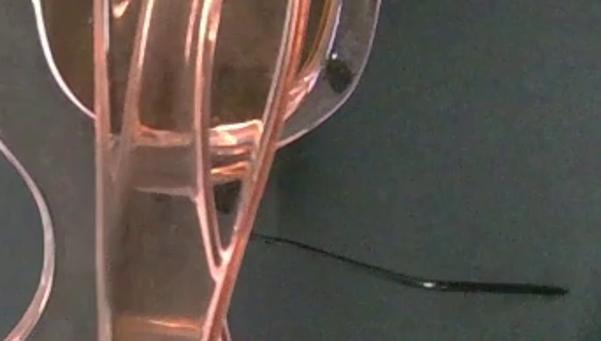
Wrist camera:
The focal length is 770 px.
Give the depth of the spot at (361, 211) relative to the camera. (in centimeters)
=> About 31.3 centimeters.
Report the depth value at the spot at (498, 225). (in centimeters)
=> It's 28.5 centimeters away.
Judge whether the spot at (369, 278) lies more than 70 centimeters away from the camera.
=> No.
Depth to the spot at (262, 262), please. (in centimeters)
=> Approximately 33.4 centimeters.
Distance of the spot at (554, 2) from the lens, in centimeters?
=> The spot at (554, 2) sits about 28.5 centimeters away.
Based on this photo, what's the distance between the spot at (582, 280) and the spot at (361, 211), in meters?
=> Estimated: 0.082 meters.
